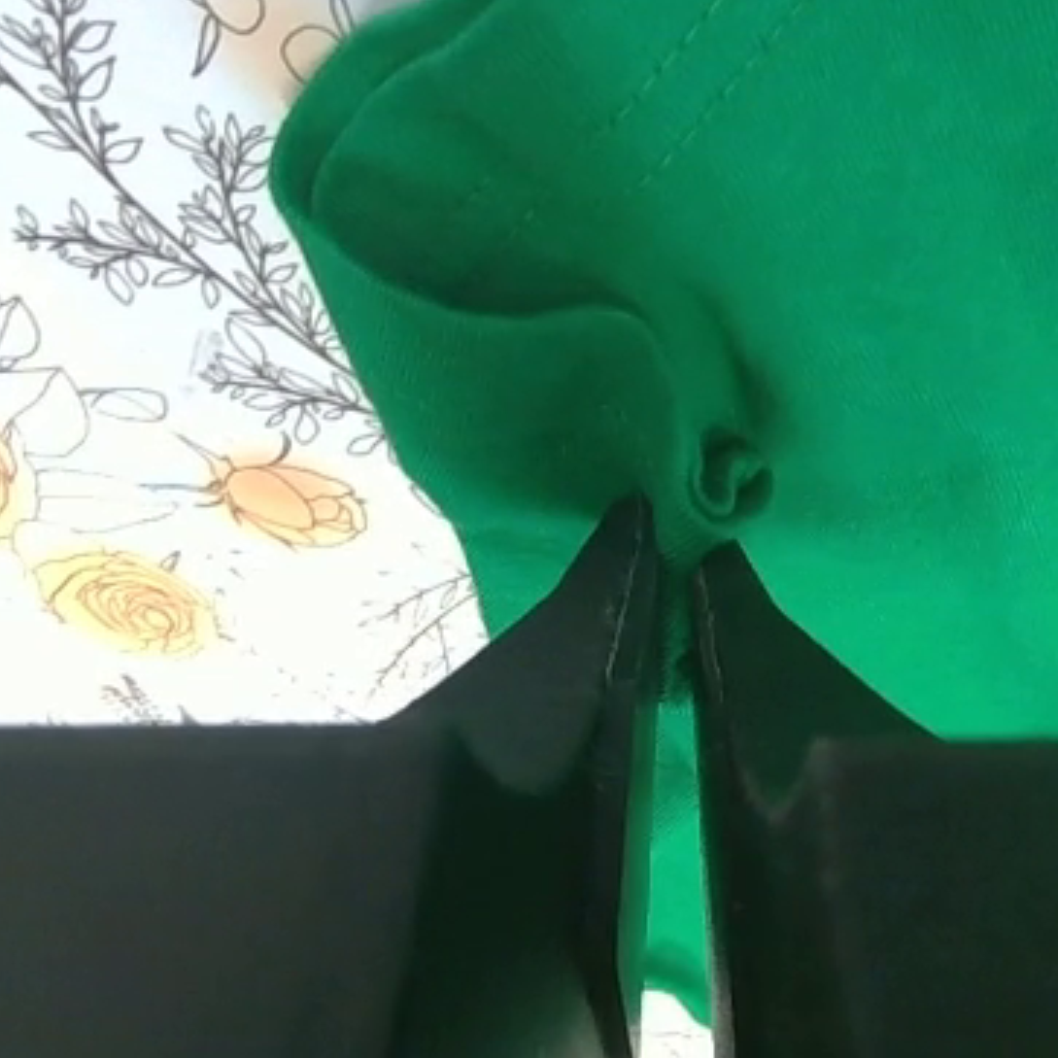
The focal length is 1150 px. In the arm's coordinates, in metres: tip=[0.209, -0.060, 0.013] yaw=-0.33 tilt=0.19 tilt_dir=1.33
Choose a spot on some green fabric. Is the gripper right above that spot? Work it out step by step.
Green fabric: pixel (1027, 155)
Spot straight below the gripper: (666, 536)
Offset right in the image ≈ 0.037 m
Offset up in the image ≈ 0.055 m
Image right, in the arm's axes = (cos(yaw), sin(yaw)) = (cos(-0.33), sin(-0.33)) = (0.946, -0.324)
Image up, in the arm's axes = (-sin(yaw), cos(yaw)) = (0.324, 0.946)
Move = offset right × image right + offset up × image up = 0.037 × (0.946, -0.324) + 0.055 × (0.324, 0.946) = (0.053, 0.040) m
Target = tip + move = (0.209, -0.060) + (0.053, 0.040) = (0.262, -0.020) m
Length of the move = √(0.053² + 0.040²) = 0.066 m
Lined up (within 0.02 m)? 0.066 ≥ 0.02, so no
